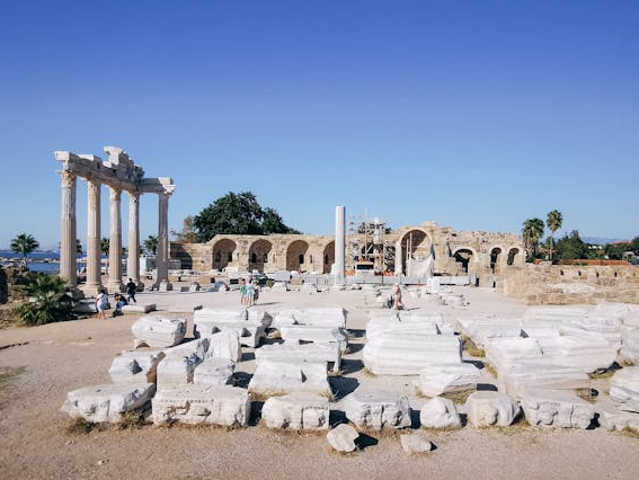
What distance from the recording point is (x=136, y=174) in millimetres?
24217

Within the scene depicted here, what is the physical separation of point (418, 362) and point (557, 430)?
273 cm

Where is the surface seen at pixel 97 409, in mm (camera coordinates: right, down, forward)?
(-2787, 2136, 6079)

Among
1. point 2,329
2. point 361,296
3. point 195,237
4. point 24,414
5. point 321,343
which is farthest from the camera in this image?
point 195,237

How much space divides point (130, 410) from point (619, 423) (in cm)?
615

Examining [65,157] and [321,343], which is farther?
[65,157]

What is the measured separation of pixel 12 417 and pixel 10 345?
528cm

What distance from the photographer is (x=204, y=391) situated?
6.20 meters

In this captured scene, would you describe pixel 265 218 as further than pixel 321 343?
Yes

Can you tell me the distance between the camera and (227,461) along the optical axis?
201 inches

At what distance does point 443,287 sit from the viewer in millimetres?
24751

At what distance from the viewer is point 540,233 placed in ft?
144

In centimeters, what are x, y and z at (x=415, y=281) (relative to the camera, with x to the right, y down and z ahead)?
(569, 245, 2781)

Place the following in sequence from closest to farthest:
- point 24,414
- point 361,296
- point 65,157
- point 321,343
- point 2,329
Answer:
1. point 24,414
2. point 321,343
3. point 2,329
4. point 65,157
5. point 361,296

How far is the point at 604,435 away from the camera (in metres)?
5.67

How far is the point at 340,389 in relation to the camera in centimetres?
763

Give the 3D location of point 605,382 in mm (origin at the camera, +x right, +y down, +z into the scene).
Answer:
(4880, 2433, 7933)

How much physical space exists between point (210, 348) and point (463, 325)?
625 cm

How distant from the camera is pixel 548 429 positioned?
580 cm

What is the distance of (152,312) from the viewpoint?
1555 cm

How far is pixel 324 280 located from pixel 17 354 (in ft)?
60.6

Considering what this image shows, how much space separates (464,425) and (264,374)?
2998 millimetres

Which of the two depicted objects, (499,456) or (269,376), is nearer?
(499,456)
